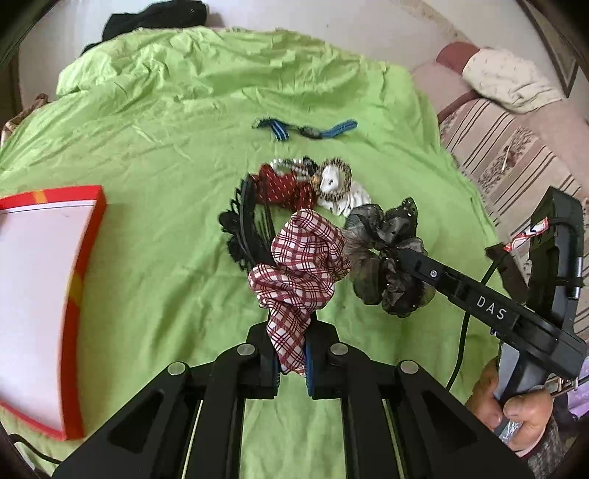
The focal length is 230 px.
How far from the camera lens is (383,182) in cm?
37.7

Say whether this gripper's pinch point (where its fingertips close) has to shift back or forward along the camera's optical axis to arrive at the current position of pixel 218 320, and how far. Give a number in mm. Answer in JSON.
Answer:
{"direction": "forward", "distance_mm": 50}

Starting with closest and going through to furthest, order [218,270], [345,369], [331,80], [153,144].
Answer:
[345,369], [218,270], [153,144], [331,80]

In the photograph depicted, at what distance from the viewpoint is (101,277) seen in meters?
0.160

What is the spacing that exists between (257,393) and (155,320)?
141 millimetres

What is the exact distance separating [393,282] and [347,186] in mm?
163

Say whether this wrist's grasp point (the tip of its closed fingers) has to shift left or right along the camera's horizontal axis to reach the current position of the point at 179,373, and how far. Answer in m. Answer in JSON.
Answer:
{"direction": "left", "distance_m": 0.039}

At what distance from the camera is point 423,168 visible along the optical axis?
1.435 feet

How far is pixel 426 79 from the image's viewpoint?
1.844 ft

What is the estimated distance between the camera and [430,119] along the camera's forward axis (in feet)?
1.706

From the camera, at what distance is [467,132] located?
0.453m

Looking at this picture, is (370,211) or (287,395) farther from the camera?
(370,211)

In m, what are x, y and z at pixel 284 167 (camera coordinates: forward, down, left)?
(0.319, -0.116, 0.012)

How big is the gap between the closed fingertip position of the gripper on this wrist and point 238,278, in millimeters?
95

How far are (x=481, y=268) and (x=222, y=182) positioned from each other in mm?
473

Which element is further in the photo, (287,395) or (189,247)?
(189,247)

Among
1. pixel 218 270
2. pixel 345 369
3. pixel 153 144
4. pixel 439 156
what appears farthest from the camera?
pixel 439 156

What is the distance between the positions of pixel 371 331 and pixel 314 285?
0.508 ft

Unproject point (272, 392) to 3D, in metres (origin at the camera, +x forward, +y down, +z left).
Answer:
(0.066, 0.050, 0.007)

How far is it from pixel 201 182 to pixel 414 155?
1.484ft

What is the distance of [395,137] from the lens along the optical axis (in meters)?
0.438

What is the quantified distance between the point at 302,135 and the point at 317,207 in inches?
8.00

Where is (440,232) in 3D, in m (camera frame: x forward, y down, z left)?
(0.340, -0.025, -0.263)

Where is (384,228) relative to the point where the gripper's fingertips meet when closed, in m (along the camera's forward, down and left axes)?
(0.042, -0.049, -0.074)

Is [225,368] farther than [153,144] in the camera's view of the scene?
No

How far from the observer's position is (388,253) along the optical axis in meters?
0.169

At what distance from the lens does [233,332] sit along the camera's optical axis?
0.583 feet
